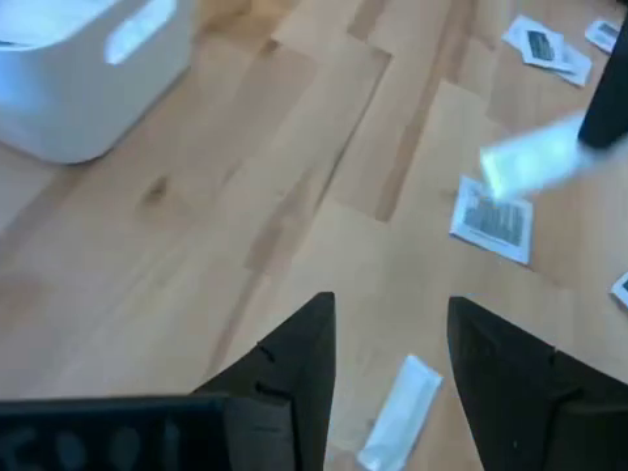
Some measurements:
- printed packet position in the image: (495,221)
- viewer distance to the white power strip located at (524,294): not in view
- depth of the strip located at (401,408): 20.7 cm
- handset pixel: not visible
